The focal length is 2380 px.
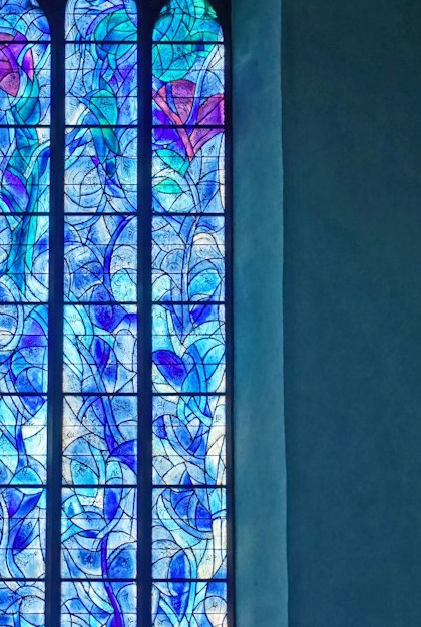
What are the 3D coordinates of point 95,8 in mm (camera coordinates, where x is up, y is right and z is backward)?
(2165, -814, -16847)

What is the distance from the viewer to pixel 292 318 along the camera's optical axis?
15696 mm

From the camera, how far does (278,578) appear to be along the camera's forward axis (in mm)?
15371

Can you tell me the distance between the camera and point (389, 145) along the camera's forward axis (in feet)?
52.7

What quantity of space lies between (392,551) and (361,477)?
1.70 ft

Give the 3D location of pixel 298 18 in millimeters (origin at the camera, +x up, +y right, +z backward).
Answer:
(2017, 600, -16263)

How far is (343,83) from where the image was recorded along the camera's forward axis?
16156 millimetres

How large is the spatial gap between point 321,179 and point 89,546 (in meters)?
2.89

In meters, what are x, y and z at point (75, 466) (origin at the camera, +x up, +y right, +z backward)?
(-1.02, -0.90, -15.89)

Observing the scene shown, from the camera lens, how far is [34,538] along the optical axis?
15761mm

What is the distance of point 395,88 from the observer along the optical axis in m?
16.2

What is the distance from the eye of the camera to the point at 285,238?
15840 mm

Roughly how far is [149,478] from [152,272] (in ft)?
4.73

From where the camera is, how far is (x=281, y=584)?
1533 centimetres

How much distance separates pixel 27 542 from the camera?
1575cm

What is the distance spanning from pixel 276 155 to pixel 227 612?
10.1ft

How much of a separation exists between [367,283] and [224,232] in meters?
1.20

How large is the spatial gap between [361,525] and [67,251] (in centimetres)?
279
